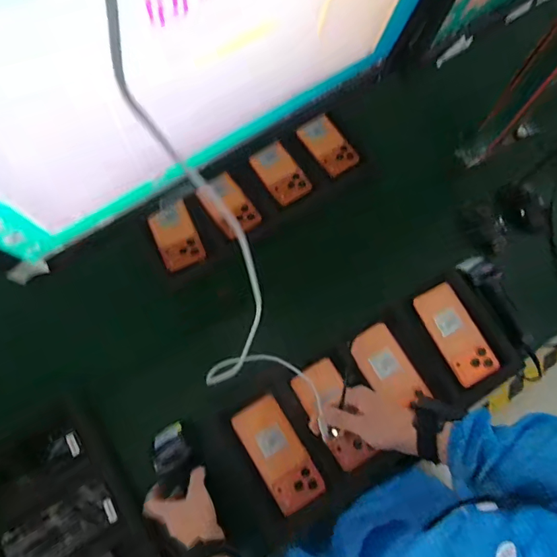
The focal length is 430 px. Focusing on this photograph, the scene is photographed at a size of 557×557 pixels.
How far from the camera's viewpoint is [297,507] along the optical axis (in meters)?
0.636

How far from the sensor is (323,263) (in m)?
0.775

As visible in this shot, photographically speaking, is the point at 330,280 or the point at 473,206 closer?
the point at 330,280

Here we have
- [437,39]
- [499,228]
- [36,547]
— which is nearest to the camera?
[437,39]

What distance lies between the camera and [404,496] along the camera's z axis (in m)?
0.578

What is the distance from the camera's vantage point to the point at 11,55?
157mm

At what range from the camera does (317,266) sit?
0.772 metres

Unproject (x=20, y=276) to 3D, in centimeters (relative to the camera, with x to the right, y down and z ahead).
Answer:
(-19.1, -0.1, 31.8)

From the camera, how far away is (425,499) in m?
0.538

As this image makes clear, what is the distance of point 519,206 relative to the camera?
84.5cm

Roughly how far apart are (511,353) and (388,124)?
489 millimetres

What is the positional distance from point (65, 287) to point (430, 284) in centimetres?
61.4

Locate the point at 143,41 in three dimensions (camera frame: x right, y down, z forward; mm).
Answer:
(-59, -103, 187)

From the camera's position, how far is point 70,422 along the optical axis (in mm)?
702

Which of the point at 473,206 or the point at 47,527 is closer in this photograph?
the point at 47,527

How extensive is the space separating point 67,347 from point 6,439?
0.542ft

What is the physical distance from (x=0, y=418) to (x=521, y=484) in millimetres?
731

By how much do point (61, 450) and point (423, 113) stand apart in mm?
888

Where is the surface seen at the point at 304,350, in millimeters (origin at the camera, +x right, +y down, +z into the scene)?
(43, 119, 716)

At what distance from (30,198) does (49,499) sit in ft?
1.992

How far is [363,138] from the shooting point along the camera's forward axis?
2.874 feet

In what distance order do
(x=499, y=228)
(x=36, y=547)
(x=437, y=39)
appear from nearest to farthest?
1. (x=437, y=39)
2. (x=36, y=547)
3. (x=499, y=228)

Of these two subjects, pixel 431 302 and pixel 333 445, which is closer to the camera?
pixel 333 445
